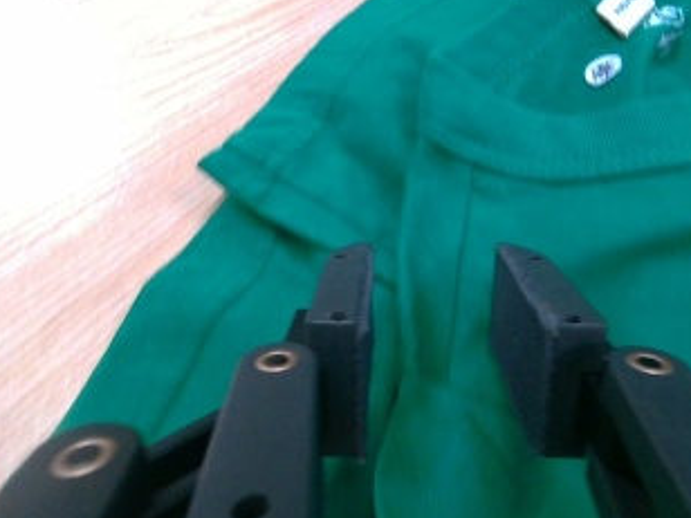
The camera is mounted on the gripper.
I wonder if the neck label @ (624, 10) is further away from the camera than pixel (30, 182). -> yes
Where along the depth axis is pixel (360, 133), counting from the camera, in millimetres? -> Close to 191 millimetres.
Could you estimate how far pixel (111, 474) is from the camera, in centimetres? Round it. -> About 6 centimetres from the camera.
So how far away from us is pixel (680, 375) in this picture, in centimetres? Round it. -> Depth: 7 centimetres.
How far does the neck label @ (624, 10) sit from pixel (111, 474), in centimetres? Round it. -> Looks like 26 centimetres.
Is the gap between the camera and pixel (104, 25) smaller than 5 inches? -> no
